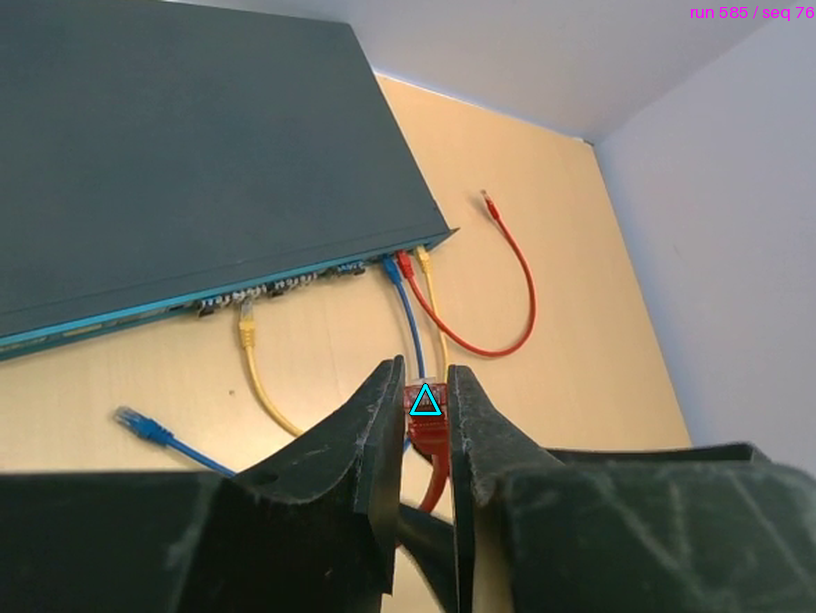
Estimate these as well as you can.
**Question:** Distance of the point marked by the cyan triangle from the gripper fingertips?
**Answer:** roughly 8 mm

